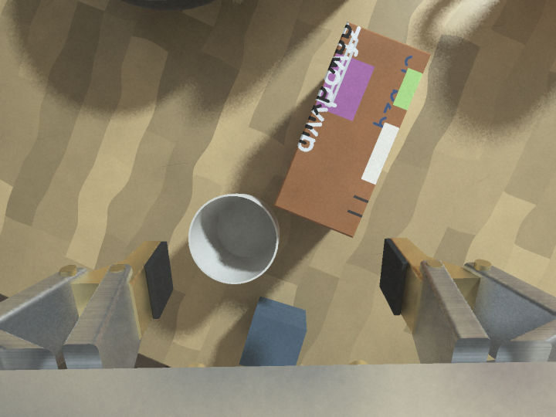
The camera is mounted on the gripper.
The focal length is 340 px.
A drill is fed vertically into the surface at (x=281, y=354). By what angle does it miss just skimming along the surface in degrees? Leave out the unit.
90
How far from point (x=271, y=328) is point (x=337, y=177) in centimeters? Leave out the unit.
10
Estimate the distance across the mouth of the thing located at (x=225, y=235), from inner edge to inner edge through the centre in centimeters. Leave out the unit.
5
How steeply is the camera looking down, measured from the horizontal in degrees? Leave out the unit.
85
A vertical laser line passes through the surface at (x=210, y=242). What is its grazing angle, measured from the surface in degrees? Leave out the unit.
6
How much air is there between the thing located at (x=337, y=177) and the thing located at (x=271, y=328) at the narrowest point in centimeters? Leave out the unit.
7
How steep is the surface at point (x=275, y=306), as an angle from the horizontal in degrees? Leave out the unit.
90
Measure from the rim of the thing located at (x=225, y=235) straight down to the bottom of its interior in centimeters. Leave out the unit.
5
